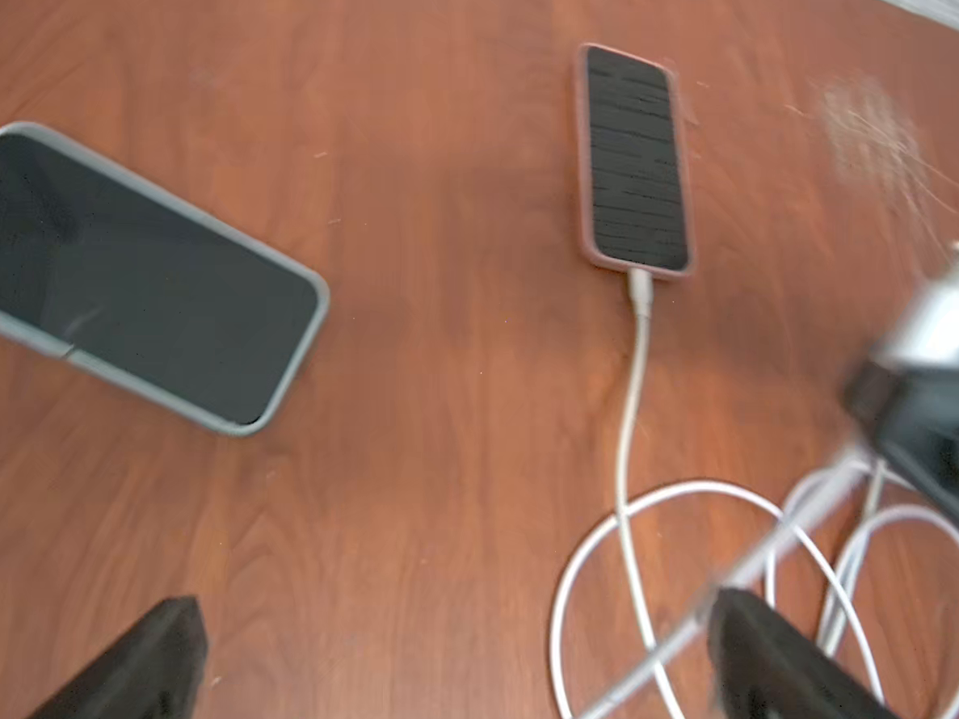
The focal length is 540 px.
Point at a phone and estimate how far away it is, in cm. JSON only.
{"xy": [56, 247], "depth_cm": 21.9}
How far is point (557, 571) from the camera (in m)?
0.248
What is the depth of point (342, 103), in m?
0.291
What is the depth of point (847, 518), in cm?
30.8
